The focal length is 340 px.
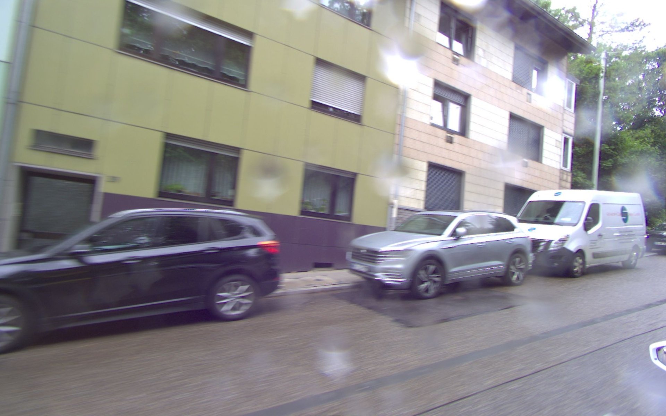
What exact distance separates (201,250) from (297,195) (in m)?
4.22

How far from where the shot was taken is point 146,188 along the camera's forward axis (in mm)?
7207

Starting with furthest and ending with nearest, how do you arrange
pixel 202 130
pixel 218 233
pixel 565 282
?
pixel 565 282 → pixel 202 130 → pixel 218 233

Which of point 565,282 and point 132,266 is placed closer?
point 132,266

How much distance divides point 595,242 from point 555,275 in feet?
5.77

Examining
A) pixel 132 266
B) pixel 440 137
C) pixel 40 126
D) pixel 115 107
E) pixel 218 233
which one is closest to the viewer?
pixel 132 266

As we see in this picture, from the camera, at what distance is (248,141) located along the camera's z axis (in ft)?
27.1

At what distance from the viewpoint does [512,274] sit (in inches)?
314

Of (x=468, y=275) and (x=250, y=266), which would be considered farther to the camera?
(x=468, y=275)

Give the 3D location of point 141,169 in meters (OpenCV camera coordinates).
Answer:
(-4.06, -0.83, 7.13)

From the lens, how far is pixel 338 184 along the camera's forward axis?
10.1 meters

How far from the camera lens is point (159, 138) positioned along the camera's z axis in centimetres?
739

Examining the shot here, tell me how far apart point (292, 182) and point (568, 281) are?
24.0 feet

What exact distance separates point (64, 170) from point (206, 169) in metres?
2.59

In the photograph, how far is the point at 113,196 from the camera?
687 cm

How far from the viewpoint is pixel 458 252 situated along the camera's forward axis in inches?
272

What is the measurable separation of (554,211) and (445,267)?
651cm

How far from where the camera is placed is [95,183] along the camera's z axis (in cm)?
693

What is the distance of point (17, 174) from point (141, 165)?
80.7 inches

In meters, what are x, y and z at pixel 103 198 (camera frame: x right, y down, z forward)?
(-4.61, -0.24, 6.79)

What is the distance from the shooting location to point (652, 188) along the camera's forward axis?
22552 mm

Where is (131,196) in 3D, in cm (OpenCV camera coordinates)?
(-421, -27, 705)

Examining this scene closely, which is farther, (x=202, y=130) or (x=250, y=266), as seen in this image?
(x=202, y=130)
